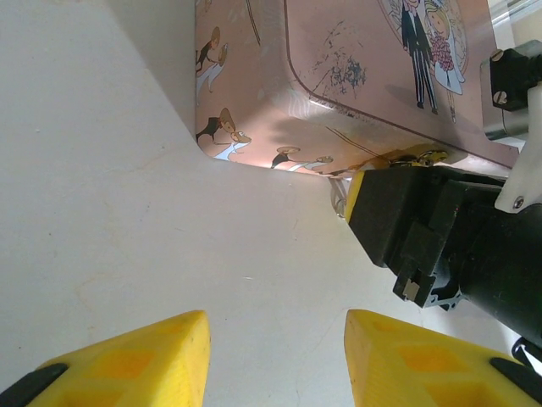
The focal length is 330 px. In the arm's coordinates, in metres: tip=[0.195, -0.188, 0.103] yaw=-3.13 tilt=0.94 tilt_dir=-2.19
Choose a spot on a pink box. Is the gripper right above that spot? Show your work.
Pink box: at (356, 51)
Where the gripper would land: (162, 312)
Gap right in the picture: about 0.046 m
Gap up in the picture: about 0.113 m
Picture right, in the arm's axes = (cos(yaw), sin(yaw)) = (cos(-3.13), sin(-3.13)) = (-1.000, -0.012)
Picture up, in the arm's axes = (-sin(yaw), cos(yaw)) = (0.012, -1.000)
Move = gap right * picture right + gap up * picture up = 0.046 * (-1.000, -0.012) + 0.113 * (0.012, -1.000) = (-0.045, -0.114) m
New position = tip + move = (0.195, -0.188) + (-0.045, -0.114) = (0.150, -0.302) m
Length of the move = sqrt((-0.045)^2 + (-0.114)^2) = 0.123 m
Lined up (within 0.02 m)? 0.123 >= 0.02, so no
